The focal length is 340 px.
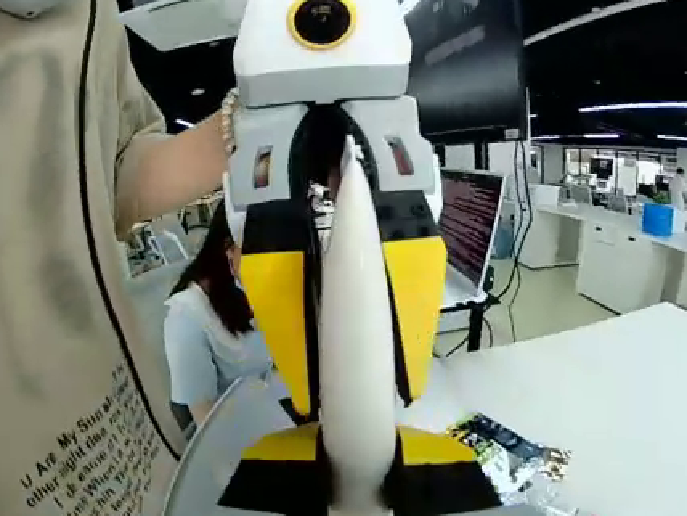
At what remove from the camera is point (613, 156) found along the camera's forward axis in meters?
4.078

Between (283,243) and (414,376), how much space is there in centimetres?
5.6

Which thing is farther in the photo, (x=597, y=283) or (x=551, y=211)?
(x=551, y=211)

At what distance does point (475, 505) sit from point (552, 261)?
157.84 inches

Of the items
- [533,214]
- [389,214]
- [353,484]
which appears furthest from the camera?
[533,214]

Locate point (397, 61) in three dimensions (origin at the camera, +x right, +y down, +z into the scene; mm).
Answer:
(22, -85, 127)

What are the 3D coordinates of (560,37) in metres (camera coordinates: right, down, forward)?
(2.225, -2.397, 2.446)

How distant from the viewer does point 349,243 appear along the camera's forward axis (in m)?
0.093

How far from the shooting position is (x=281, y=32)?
0.370 ft

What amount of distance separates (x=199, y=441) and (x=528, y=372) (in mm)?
590

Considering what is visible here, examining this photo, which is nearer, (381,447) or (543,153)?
(381,447)

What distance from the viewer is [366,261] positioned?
3.63 inches

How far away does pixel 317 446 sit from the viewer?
0.088 meters

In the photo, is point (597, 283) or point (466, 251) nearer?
point (466, 251)

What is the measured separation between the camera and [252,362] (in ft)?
2.397

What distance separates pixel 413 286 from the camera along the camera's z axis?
0.100 meters

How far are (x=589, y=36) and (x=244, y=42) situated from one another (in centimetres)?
394.3

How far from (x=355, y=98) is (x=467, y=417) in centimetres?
50.5

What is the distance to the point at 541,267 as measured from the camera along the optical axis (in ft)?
10.990

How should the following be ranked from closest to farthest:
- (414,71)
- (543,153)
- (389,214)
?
(389,214) < (414,71) < (543,153)

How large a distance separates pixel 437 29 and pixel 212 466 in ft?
2.577

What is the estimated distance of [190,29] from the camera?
2125 mm

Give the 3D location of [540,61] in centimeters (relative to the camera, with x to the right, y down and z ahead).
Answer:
(239.4, -252.2, 318.2)
